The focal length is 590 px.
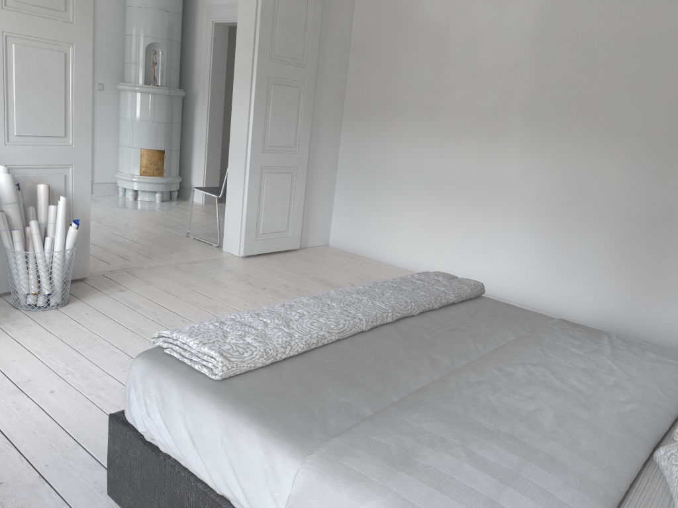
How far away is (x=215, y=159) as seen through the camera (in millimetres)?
7241

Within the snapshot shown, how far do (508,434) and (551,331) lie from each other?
2.76 ft

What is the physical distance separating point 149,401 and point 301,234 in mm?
3932

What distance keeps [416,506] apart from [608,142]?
11.7 feet

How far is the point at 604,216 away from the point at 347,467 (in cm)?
344

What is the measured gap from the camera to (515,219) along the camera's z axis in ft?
14.7

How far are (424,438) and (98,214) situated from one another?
546cm

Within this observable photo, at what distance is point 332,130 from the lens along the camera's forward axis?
545 centimetres

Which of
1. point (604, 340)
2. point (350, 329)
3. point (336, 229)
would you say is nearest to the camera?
point (350, 329)

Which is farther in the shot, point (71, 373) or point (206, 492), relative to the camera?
point (71, 373)

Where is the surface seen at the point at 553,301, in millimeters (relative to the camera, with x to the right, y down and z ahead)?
(1594, 371, 4355)

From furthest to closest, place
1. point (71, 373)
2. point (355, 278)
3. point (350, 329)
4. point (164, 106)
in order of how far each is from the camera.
point (164, 106) → point (355, 278) → point (71, 373) → point (350, 329)

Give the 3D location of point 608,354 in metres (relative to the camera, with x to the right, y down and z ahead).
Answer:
(0.84, 0.32, 1.84)

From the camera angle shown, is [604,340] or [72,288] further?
[72,288]

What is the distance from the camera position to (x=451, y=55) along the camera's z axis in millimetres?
4702

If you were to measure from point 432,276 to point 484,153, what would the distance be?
2286 millimetres

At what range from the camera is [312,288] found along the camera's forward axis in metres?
4.28

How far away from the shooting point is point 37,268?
11.0 ft

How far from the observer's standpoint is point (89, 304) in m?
3.49

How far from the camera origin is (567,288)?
4277mm

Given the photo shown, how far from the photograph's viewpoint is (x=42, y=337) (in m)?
2.96

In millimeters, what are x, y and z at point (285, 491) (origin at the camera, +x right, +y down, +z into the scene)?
(-114, 513, 1255)

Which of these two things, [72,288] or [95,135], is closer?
[72,288]
